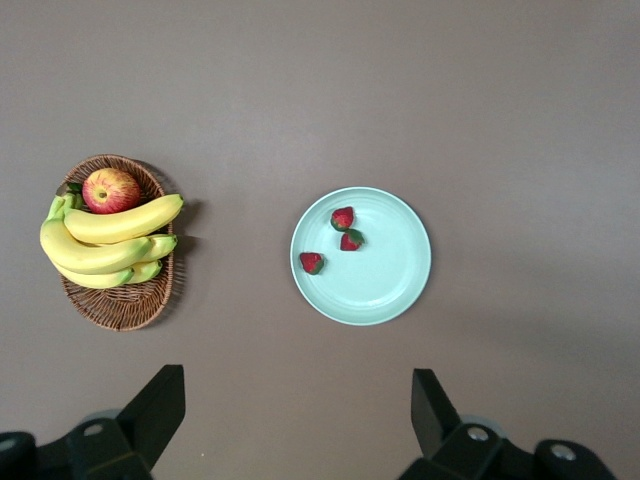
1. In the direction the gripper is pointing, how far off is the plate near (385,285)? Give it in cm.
40.7 cm
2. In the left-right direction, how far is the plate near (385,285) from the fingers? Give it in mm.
Right: 101 mm
